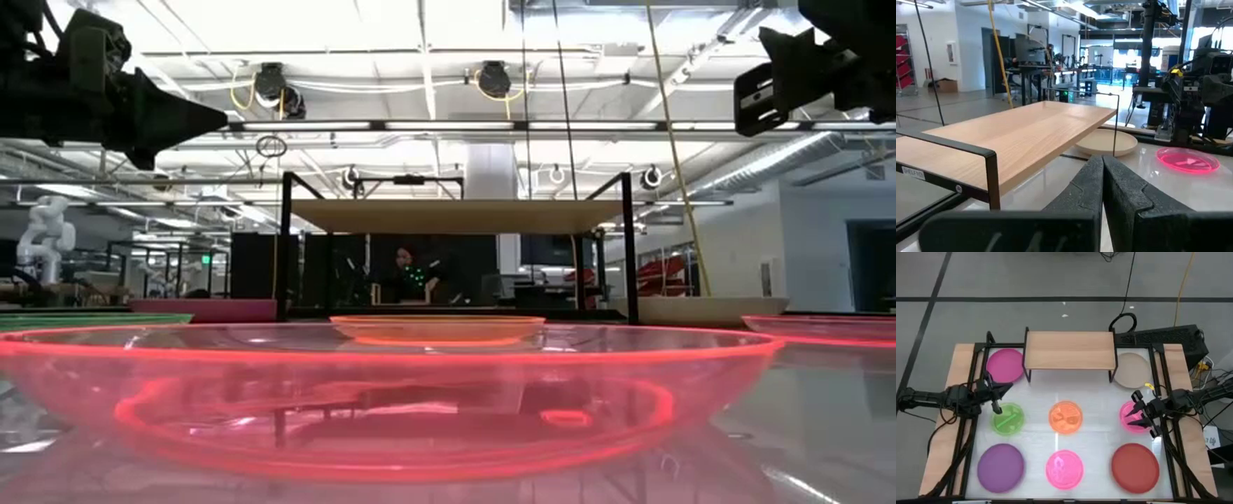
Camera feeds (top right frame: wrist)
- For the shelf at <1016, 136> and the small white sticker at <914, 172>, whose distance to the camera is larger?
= shelf
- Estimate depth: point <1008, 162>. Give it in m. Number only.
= 0.24
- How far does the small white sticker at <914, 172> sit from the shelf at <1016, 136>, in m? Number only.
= 0.12
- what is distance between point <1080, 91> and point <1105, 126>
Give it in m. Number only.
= 4.04
